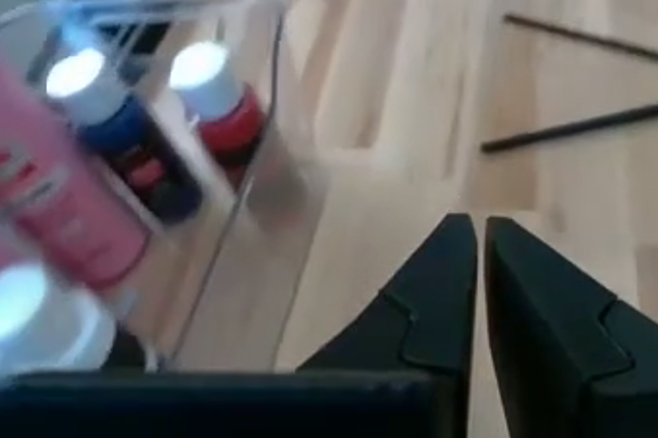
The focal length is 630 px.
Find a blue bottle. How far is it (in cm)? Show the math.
Location: (119, 132)
Edges: (61, 61), (188, 216)
Span in pixels = √((188 - 61)² + (216 - 61)²) = 200 px
Real span ≈ 10.2 cm
Distance from the camera = focal length × real span / span in pixels = 630 × 10.2 / 200 = 32.1 cm
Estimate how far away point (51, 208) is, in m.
0.279
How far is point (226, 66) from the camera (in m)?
0.267
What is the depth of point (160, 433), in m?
0.035
